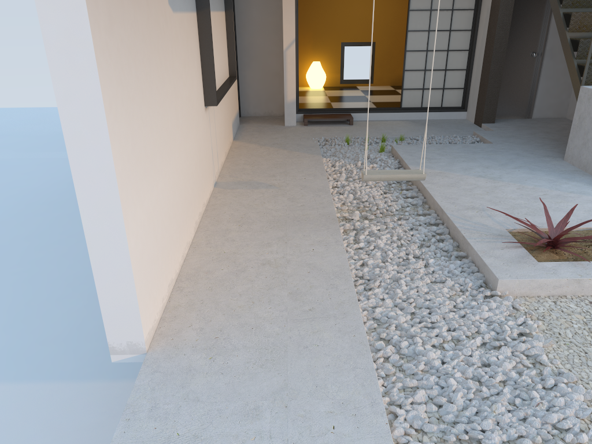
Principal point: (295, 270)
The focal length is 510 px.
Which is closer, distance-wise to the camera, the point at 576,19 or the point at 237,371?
the point at 237,371

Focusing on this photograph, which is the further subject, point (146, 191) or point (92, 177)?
point (146, 191)

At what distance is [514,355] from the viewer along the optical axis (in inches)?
97.8

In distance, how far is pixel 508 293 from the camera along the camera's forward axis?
118 inches

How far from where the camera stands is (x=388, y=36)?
9684mm

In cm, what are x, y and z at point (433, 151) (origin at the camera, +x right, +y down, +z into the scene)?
(153, -131, 566)

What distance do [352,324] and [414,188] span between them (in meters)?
2.50

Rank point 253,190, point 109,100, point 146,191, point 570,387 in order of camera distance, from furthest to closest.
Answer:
point 253,190 > point 146,191 > point 570,387 > point 109,100

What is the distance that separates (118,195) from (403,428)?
1499mm

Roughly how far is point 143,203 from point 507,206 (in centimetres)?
292

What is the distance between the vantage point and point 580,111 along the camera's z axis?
16.3 feet

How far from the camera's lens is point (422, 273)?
3248mm

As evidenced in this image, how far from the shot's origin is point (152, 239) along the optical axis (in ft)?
8.56

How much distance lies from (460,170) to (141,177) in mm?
3498

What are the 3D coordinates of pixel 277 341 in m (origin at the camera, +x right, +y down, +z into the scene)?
(-0.09, 0.35, 2.54)

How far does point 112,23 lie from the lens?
206cm

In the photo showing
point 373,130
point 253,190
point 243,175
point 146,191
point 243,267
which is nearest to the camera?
point 146,191

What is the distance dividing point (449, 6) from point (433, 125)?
1.61 m

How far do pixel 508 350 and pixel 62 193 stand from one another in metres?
6.21

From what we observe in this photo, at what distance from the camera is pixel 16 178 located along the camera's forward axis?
751 centimetres

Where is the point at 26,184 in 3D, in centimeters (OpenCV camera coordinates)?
(-383, -121, 725)

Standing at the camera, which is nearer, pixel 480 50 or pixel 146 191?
pixel 146 191

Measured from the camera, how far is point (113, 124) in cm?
204
